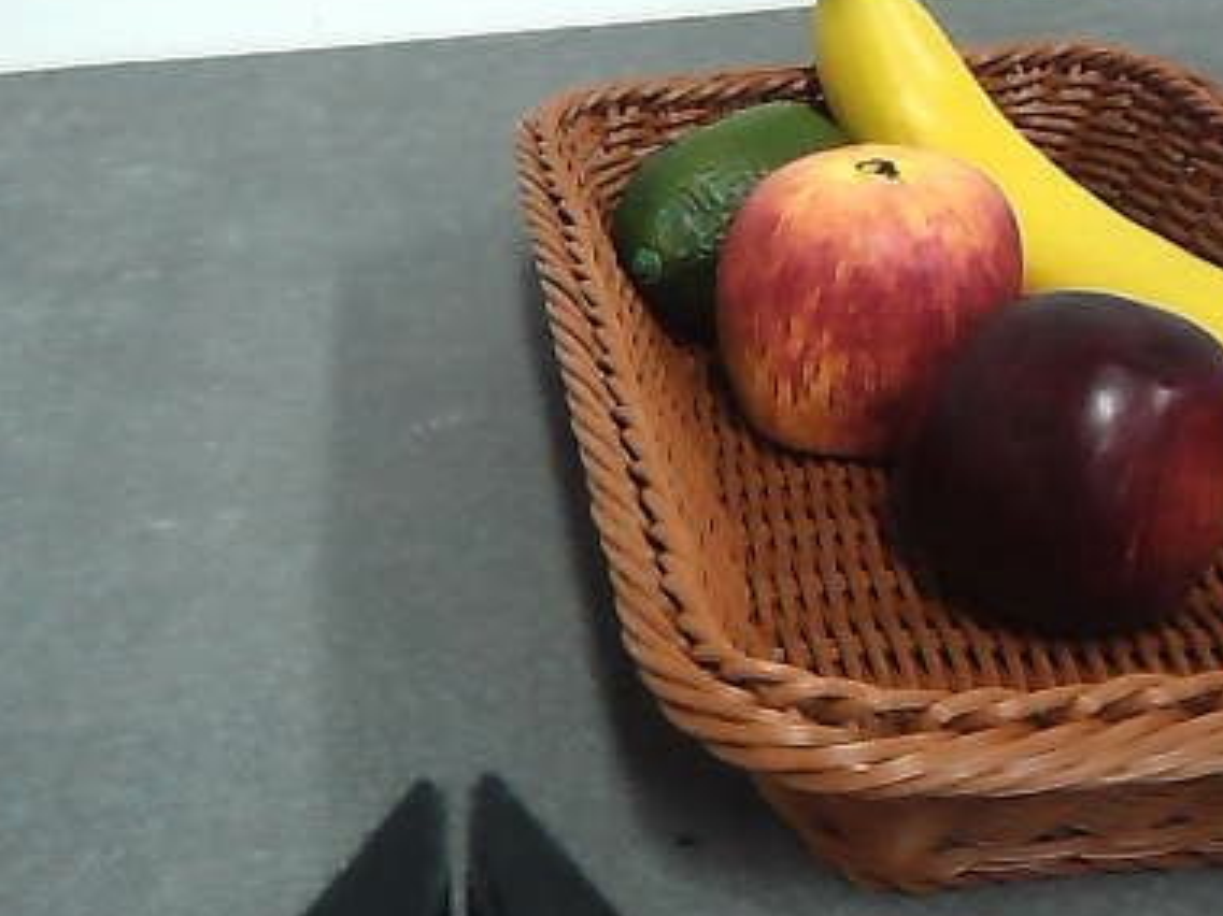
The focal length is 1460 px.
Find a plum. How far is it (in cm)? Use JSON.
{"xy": [1082, 462], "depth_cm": 26.6}
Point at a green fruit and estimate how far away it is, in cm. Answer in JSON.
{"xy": [711, 204], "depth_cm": 38.0}
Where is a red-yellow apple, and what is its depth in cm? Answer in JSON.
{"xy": [863, 295], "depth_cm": 31.8}
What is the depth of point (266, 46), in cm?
70.4
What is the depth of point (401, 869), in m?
0.104
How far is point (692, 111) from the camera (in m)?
0.438
